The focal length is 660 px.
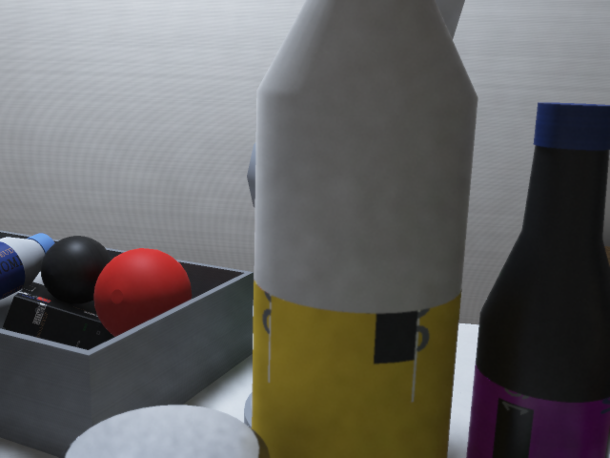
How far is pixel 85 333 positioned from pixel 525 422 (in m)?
0.36

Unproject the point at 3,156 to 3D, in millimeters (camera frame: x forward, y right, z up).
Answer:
(970, -443, 106)

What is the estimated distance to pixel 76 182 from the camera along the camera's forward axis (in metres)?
0.96

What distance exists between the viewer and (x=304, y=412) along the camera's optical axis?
25.5 centimetres

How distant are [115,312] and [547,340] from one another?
1.063 ft

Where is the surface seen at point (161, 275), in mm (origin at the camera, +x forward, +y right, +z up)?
(490, -106, -34)

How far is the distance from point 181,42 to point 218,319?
0.50m

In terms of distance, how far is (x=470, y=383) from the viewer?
54.0 cm

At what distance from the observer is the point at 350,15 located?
233mm

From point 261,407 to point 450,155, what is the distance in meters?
0.13

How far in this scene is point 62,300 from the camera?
53.7 cm

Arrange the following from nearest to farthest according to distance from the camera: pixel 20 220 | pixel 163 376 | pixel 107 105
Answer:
pixel 163 376 → pixel 107 105 → pixel 20 220

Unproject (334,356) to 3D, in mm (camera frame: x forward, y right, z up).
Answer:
(246, 11, -47)

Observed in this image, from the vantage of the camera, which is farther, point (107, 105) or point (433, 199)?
point (107, 105)

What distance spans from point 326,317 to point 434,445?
75 millimetres

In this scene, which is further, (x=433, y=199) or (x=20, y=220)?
(x=20, y=220)

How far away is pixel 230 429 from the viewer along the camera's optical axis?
245 millimetres

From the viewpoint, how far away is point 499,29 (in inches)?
32.44

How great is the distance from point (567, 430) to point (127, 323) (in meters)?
0.32

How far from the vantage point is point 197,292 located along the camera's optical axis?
59.0 centimetres

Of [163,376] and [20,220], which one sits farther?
[20,220]

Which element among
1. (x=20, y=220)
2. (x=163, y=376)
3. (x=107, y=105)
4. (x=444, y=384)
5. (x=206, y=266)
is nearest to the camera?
(x=444, y=384)

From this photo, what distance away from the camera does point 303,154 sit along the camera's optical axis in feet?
0.77
